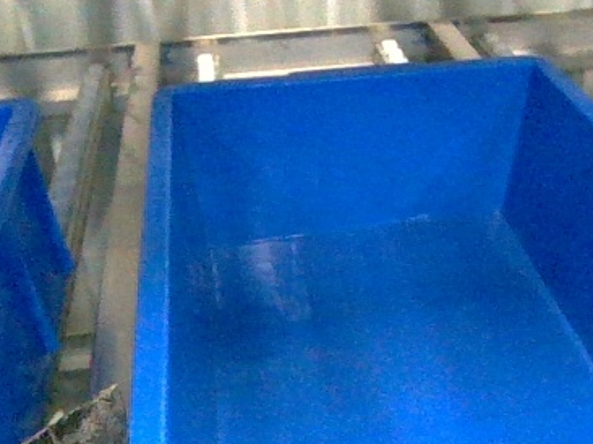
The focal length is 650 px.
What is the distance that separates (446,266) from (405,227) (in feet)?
0.24

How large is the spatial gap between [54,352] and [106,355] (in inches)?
2.05

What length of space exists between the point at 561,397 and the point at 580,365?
0.137ft

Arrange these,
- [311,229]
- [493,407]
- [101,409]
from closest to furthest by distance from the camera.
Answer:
[101,409] < [493,407] < [311,229]

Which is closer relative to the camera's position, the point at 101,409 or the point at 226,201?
the point at 101,409

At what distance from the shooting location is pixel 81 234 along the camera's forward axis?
0.68 m

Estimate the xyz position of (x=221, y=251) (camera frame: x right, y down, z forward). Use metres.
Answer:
(-0.079, 0.032, 0.685)

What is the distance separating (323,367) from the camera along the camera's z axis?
538 millimetres

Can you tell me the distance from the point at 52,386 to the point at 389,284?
12.39 inches

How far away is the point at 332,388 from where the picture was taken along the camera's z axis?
0.52 m

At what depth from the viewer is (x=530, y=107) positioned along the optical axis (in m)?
0.63

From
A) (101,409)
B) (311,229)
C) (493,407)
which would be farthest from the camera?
(311,229)

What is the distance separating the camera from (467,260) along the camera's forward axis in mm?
652

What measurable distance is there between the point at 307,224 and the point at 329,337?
0.16 metres

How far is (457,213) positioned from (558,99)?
170 mm

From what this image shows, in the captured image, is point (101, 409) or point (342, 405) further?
point (342, 405)

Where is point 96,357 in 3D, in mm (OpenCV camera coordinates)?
(-163, 111, 529)

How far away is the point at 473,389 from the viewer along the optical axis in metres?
0.51

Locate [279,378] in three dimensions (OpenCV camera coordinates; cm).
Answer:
(-1.4, 13.0, 53.0)

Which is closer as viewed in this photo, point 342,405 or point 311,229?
point 342,405

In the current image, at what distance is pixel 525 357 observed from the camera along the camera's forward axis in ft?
1.76

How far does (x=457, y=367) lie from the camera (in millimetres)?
531

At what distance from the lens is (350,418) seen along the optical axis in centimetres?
49.1
